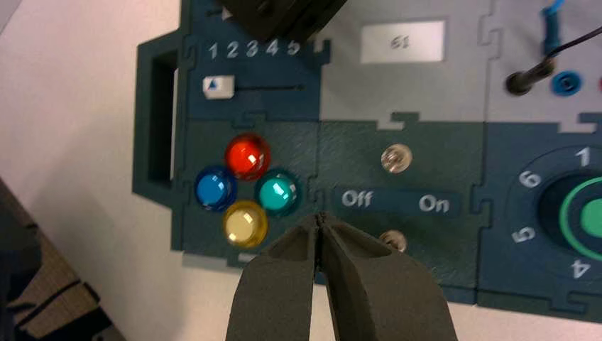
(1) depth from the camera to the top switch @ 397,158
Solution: Approx. 7 inches.
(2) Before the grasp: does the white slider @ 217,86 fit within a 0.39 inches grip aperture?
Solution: No.
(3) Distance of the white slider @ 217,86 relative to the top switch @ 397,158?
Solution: Approx. 5 inches.
